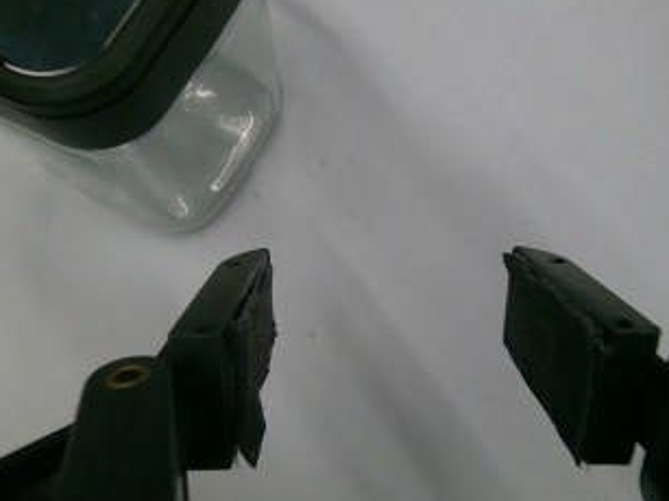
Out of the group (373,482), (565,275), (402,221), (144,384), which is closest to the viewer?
(144,384)

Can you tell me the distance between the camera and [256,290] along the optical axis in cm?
8.8

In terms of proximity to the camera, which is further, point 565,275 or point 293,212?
point 293,212

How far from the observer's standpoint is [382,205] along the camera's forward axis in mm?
173

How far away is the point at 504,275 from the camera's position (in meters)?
0.167

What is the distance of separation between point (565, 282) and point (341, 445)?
9.8 centimetres

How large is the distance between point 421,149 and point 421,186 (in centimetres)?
1.5

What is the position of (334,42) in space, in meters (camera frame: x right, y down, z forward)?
(0.000, -0.084, 0.190)

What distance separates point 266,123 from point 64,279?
91 millimetres

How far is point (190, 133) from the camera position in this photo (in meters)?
0.176

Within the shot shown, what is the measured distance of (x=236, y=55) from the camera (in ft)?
0.617

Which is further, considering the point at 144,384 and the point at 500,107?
the point at 500,107

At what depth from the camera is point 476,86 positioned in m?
0.186

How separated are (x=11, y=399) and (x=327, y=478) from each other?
0.344ft

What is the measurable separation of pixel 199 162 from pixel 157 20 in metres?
0.082

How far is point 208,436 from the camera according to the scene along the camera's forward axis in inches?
2.76

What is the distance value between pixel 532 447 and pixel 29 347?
16.9cm

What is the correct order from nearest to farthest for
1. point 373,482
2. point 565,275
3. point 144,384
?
point 144,384, point 565,275, point 373,482

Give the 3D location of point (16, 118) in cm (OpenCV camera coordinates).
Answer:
(-6.6, -2.8, 10.0)

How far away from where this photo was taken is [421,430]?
153 mm

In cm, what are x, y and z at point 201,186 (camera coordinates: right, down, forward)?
(-4.8, -2.3, 17.4)

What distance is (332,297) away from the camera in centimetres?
16.4

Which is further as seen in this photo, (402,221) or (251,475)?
(402,221)
